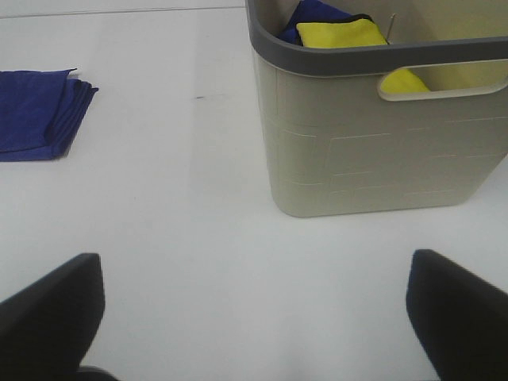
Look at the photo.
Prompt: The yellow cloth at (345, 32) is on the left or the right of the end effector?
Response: Right.

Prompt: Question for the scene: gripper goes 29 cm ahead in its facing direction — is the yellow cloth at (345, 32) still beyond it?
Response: Yes.

